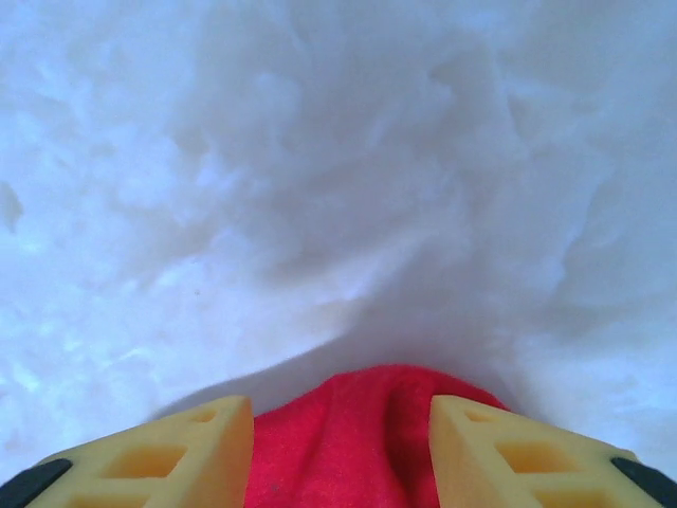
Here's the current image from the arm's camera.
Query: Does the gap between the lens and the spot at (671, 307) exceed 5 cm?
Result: yes
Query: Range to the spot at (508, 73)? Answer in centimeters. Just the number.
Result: 9.9
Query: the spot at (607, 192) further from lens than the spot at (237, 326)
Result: no
